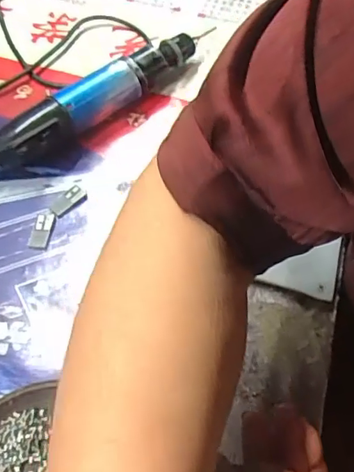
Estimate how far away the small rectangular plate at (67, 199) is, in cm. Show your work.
Opposite edges: (51, 212), (83, 189)
Physical size ≈ 3.1 cm
Size in pixels = √((83 − 51)² + (212 − 189)²) = 39 px
Focal length ≈ 490 px
Distance from the camera = focal length × physical size / size in pixels = 490 × 3.1 / 39 = 38.9 cm
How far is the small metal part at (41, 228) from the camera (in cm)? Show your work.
Opposite edges: (48, 211), (35, 249)
Physical size ≈ 3.0 cm
Size in pixels = √((48 − 35)² + (249 − 211)²) = 40 px
Distance from the camera = focal length × physical size / size in pixels = 490 × 3.0 / 40 = 36.8 cm
